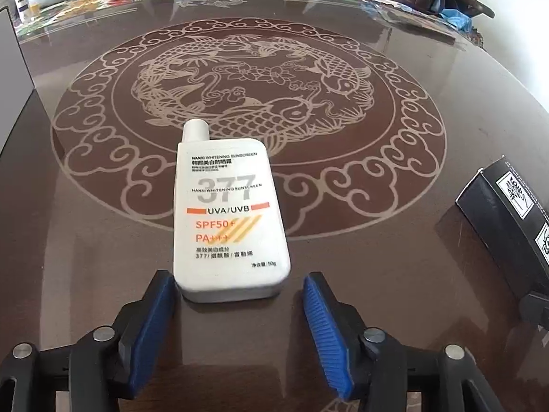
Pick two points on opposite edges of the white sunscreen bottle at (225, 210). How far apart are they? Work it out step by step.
Real size ≈ 4.9 cm
Endpoints: (172, 210), (280, 211)
Size in pixels = √((280 - 172)² + (211 - 210)²) = 108 px
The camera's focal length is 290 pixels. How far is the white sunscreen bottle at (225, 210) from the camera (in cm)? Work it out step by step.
Depth = focal length × real size / size in pixels = 290 × 4.9 / 108 = 13.2 cm
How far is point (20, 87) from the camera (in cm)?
20.9
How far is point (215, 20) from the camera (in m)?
0.33
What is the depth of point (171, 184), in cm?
16.3
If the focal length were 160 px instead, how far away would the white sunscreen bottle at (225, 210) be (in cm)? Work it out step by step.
Depth = focal length × real size / size in pixels = 160 × 4.9 / 108 = 7.3 cm
